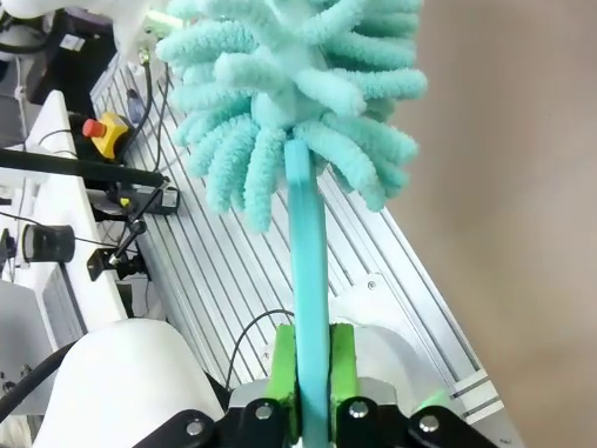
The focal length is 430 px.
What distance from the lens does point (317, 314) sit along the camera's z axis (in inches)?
4.37

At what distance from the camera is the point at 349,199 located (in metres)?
0.579

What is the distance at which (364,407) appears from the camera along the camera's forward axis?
0.324 feet

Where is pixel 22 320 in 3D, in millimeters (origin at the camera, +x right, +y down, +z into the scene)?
(-645, 218, 829)

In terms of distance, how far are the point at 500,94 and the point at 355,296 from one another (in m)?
0.325

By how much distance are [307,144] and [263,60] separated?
23mm

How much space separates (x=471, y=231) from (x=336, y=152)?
295 mm

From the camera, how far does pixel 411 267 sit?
0.519 metres

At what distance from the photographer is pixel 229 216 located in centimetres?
70.0

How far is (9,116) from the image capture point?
10.576 ft

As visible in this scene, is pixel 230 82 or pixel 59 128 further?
pixel 59 128

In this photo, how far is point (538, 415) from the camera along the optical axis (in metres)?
0.308

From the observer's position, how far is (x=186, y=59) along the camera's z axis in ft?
0.351

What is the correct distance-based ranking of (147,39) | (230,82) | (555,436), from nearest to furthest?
(230,82), (555,436), (147,39)

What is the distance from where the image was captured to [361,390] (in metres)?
0.109

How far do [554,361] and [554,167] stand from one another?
167 millimetres

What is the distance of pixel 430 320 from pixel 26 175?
37.27 inches

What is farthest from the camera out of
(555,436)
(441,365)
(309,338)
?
(441,365)

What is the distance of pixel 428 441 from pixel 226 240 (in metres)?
0.637

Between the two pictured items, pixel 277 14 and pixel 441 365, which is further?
pixel 441 365

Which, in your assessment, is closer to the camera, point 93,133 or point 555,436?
point 555,436

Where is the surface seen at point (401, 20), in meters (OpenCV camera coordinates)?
(0.027, -0.054, 0.102)

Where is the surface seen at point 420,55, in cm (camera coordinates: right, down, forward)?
(12.0, -16.8, 38.8)
